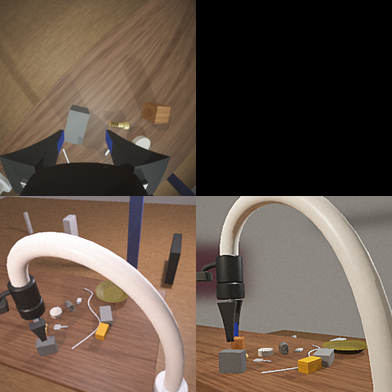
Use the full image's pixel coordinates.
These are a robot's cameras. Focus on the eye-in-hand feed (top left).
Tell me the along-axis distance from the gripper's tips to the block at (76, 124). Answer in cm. 2.8cm
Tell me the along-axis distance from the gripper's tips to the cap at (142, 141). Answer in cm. 6.9cm
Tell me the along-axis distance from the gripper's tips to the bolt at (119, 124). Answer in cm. 6.9cm
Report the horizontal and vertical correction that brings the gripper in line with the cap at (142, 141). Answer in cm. 13.9cm to the right, 6.0cm down
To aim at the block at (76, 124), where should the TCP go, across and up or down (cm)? 1.4cm to the left, 0.7cm up
